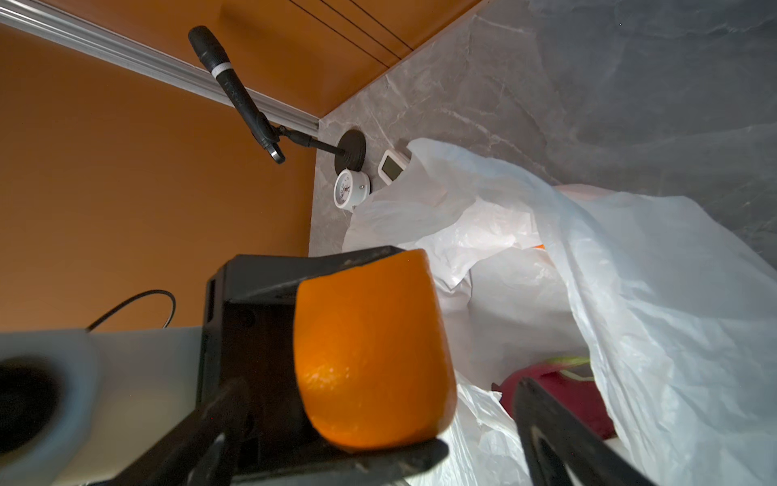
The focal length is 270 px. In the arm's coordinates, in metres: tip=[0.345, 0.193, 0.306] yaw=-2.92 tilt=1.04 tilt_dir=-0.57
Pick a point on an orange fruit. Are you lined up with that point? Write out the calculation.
Orange fruit: pixel (373, 368)
Spot straight below the gripper: (376, 391)
Gap right in the picture ≈ 0.010 m
Gap up in the picture ≈ 0.010 m
Picture right, in the arm's axes = (cos(yaw), sin(yaw)) = (cos(-2.92), sin(-2.92)) = (-0.976, -0.220)
Picture up, in the arm's axes = (-sin(yaw), cos(yaw)) = (0.220, -0.976)
Move = gap right · picture right + gap up · picture up = 0.010 · (-0.976, -0.220) + 0.010 · (0.220, -0.976) = (-0.008, -0.012) m
Target = tip + move = (0.345, 0.193) + (-0.008, -0.012) = (0.337, 0.181) m
Length of the move = √((-0.008)² + (-0.012)²) = 0.014 m
Lined up (within 0.02 m)? 0.014 < 0.02, so yes
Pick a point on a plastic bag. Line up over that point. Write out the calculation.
Plastic bag: pixel (662, 331)
Spot straight below the gripper: (376, 391)
Gap right in the picture ≈ 0.061 m
Gap up in the picture ≈ 0.013 m
Picture right, in the arm's axes = (cos(yaw), sin(yaw)) = (cos(-2.92), sin(-2.92)) = (-0.976, -0.220)
Picture up, in the arm's axes = (-sin(yaw), cos(yaw)) = (0.220, -0.976)
Move = gap right · picture right + gap up · picture up = 0.061 · (-0.976, -0.220) + 0.013 · (0.220, -0.976) = (-0.057, -0.026) m
Target = tip + move = (0.345, 0.193) + (-0.057, -0.026) = (0.288, 0.167) m
Length of the move = √((-0.057)² + (-0.026)²) = 0.063 m
Lined up before moving (within 0.02 m)? 0.063 ≥ 0.02, so no
